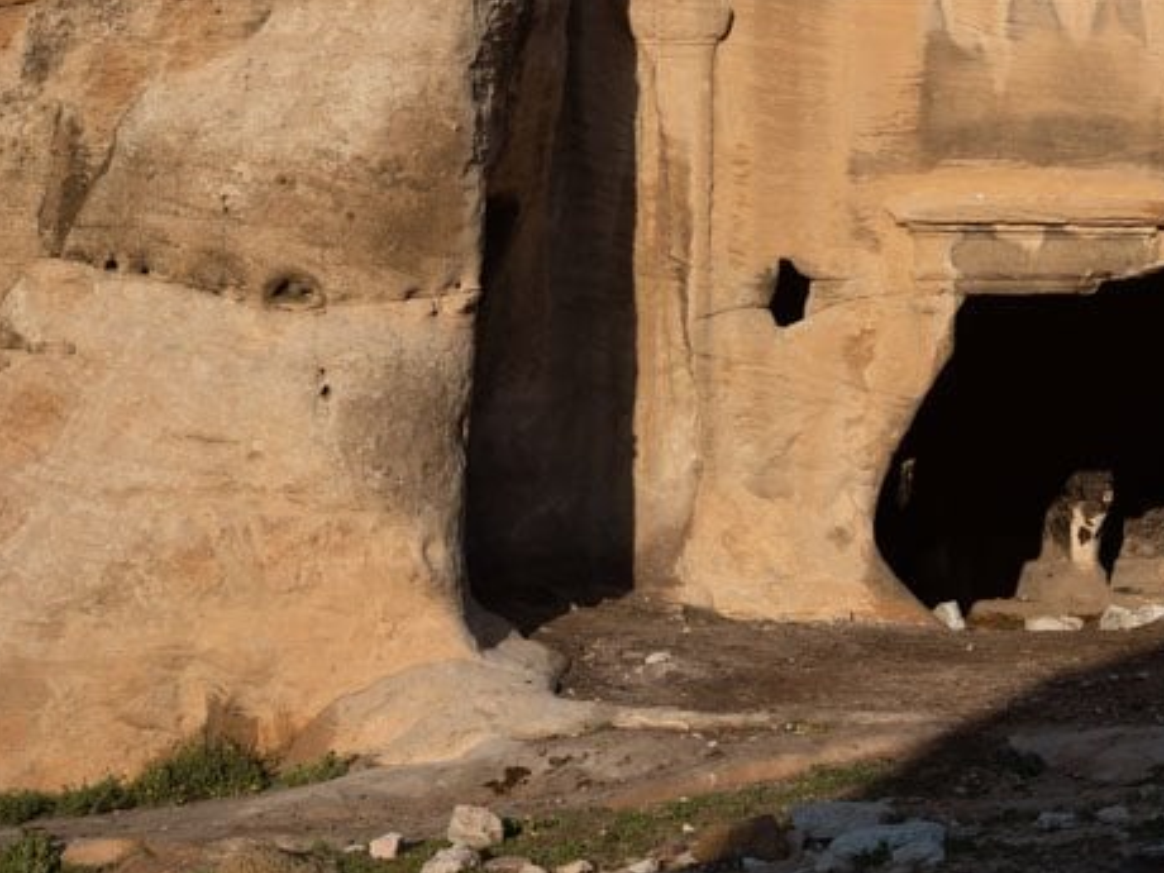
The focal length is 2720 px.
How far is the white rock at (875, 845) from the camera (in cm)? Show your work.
Opposite edges: (821, 852), (946, 849)
True span ≈ 30.2 cm
Span in the image = √((946 − 821)² + (852 − 849)²) = 125 px
Depth = focal length × true span ÷ span in the image = 2720 × 30.2 ÷ 125 = 657.2 cm
